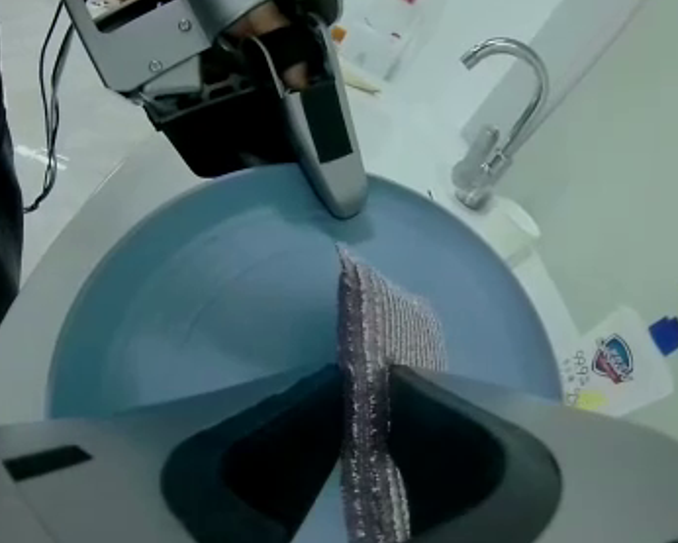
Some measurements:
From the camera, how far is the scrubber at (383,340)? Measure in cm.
11.3 centimetres
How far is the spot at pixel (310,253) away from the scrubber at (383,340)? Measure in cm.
7.2 centimetres
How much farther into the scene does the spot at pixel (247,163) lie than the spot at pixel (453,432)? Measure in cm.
9.2 centimetres
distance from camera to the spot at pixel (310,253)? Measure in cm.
16.7 centimetres
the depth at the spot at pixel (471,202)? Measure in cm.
45.2 centimetres
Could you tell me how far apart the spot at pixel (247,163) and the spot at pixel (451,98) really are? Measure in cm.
75.3 centimetres
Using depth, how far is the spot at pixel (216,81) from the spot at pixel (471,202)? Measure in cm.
42.5 centimetres
